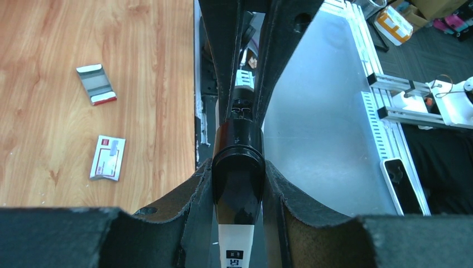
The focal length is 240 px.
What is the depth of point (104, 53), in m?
0.434
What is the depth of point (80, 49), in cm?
41.9
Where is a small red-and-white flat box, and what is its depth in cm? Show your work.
Pixel: (106, 158)
Opposite edges: (104, 178), (111, 136)
Apparent size = √((111 - 104)² + (178 - 136)²) = 43 px
True size ≈ 6.4 cm
Depth = focal length · true size / apparent size = 240 · 6.4 / 43 = 35.7 cm
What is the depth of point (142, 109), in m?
0.424
